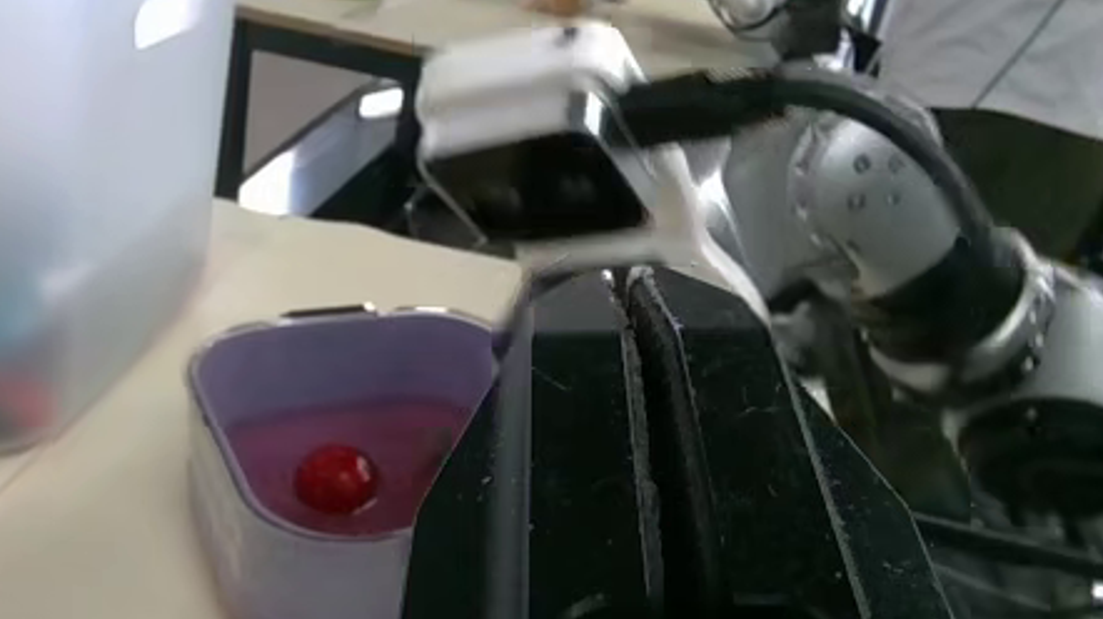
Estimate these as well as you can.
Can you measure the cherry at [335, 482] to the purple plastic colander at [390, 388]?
That's roughly 3.0 in.

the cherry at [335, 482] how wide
The cherry at [335, 482]: about 1.3 in.

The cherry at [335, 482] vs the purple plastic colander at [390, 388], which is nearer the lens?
The cherry is nearer.

